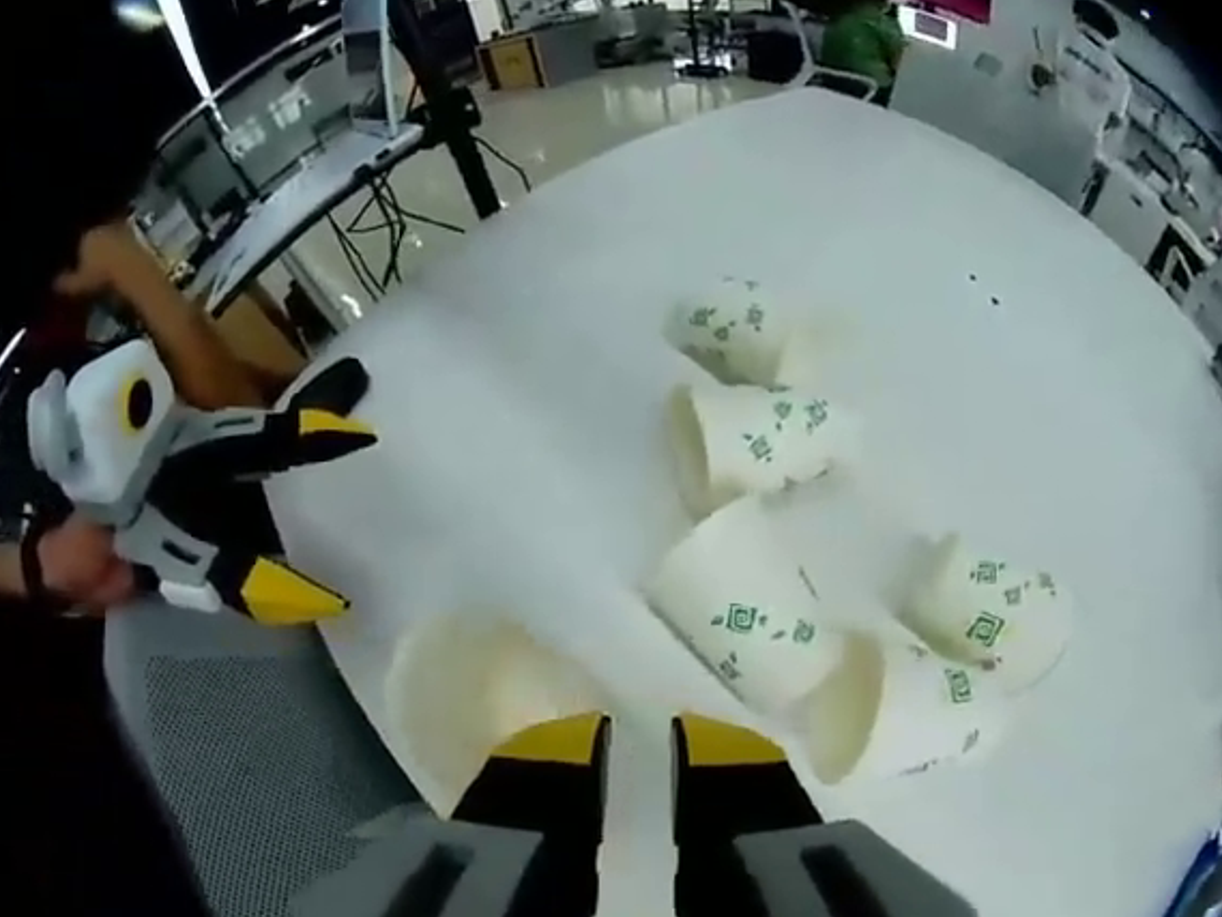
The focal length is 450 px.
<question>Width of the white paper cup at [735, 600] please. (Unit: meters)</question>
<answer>Roughly 0.060 m.</answer>
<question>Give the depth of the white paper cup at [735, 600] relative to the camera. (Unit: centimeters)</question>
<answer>Roughly 17.4 cm.</answer>
